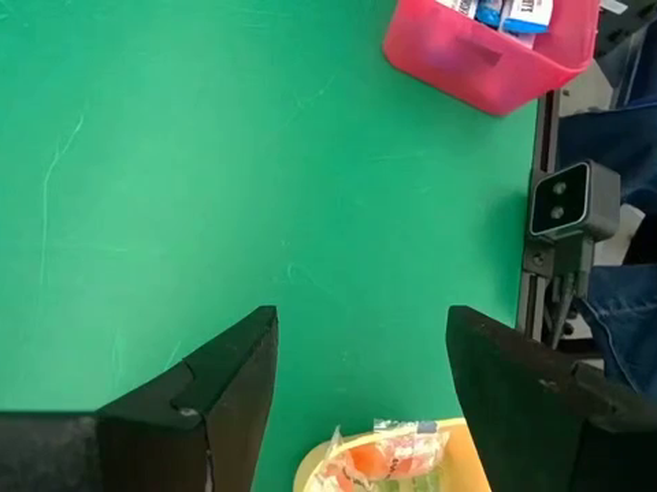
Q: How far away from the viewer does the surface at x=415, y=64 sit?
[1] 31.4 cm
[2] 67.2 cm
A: 1
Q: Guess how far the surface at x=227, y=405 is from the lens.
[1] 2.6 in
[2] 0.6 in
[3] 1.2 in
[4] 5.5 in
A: 1
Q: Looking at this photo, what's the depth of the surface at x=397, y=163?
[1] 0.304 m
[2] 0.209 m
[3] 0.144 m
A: 1
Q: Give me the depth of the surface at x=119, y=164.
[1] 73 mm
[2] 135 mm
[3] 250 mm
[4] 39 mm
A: 3
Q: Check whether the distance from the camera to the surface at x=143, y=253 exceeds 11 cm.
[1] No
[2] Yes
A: 2
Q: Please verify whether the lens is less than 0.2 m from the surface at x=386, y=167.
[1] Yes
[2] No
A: 2
